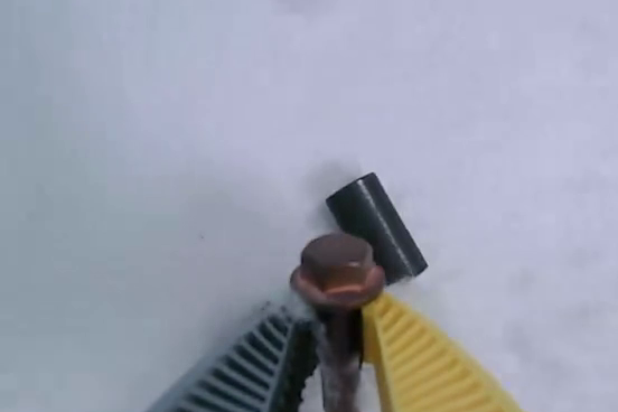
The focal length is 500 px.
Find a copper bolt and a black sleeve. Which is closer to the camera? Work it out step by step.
Copper bolt: at (337, 268), depth ≈ 11.2 cm
Black sleeve: at (377, 226), depth ≈ 15.2 cm
Compare the depths: 11.2 < 15.2
Closer to the camera: copper bolt
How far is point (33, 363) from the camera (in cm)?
15.7
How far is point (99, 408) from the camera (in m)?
0.16
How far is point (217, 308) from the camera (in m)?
0.16
